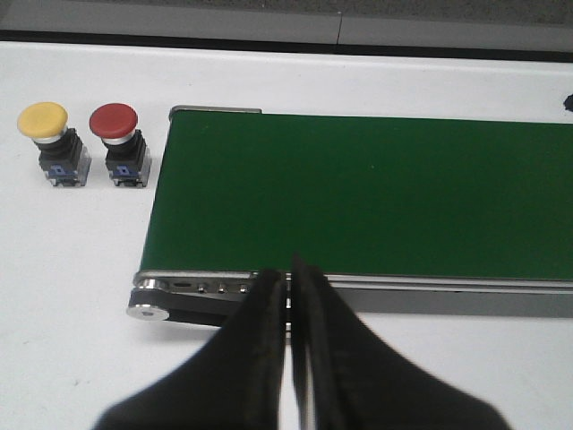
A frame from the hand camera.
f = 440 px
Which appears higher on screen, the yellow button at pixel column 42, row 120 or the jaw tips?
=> In the image, the yellow button at pixel column 42, row 120 appears higher than the jaw tips.
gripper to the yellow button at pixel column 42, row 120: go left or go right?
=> Left, I think.
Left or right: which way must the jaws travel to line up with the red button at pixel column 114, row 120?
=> From what I can see, left.
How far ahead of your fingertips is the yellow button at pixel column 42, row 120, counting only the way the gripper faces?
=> The yellow button at pixel column 42, row 120 is 26.5 centimetres ahead.
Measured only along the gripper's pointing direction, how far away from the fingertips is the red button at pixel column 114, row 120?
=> 26.8 centimetres ahead.
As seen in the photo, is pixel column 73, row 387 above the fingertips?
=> No.
